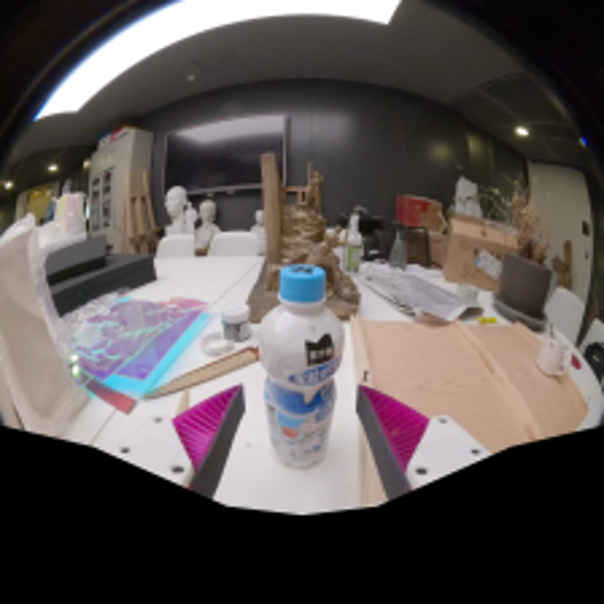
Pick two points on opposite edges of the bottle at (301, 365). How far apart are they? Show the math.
True size ≈ 5.1 cm
Endpoints: (262, 365), (338, 365)
Size in pixels = 338 - 262 = 76 px
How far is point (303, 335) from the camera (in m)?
0.144
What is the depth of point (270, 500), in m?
0.163
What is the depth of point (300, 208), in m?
0.668
